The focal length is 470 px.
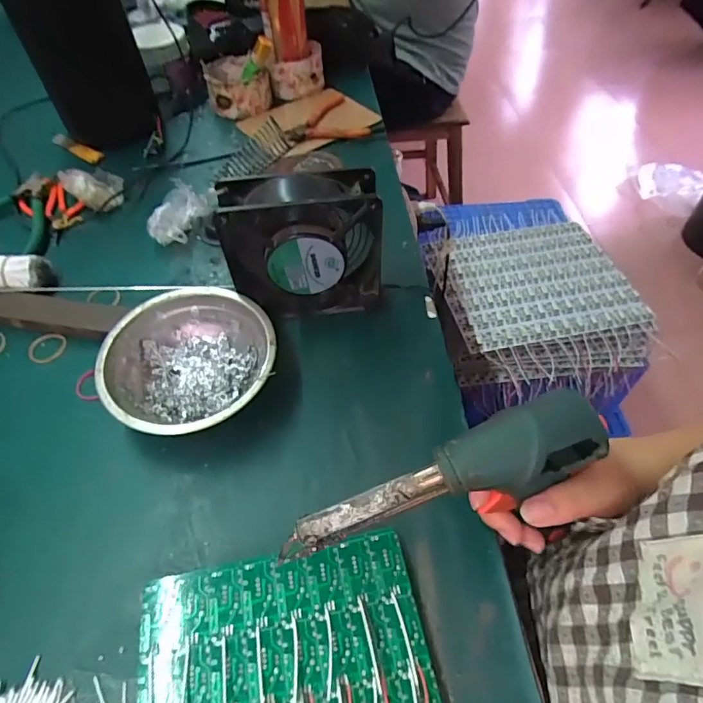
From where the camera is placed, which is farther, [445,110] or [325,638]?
[445,110]

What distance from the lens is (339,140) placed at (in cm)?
60.0

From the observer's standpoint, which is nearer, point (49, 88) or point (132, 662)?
point (132, 662)

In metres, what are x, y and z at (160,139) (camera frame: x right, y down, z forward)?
(-0.247, -0.274, 0.604)

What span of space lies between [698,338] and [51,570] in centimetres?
189.3

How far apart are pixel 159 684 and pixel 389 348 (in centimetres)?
26.7

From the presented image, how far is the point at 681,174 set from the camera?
1.996 meters

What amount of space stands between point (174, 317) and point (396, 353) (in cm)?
19.0

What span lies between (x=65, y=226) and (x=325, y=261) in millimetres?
323

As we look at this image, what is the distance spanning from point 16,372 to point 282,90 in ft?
1.754

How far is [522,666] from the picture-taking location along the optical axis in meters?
0.259

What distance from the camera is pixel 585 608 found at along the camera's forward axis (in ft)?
0.804

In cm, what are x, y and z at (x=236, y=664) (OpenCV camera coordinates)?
(-6.1, 16.8, 25.1)

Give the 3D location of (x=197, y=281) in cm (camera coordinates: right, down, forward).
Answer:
(-14.9, -6.8, 45.4)

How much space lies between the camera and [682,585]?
199 millimetres

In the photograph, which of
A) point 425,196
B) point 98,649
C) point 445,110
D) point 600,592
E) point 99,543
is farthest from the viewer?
point 425,196

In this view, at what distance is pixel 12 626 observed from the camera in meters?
0.275

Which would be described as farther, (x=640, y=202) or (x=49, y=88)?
(x=640, y=202)

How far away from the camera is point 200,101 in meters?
0.698

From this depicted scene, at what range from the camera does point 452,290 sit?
2.436ft

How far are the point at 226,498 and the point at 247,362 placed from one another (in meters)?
0.110

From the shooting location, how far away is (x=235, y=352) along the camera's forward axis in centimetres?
39.2

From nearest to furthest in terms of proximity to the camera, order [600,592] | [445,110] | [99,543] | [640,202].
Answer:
[600,592] < [99,543] < [445,110] < [640,202]
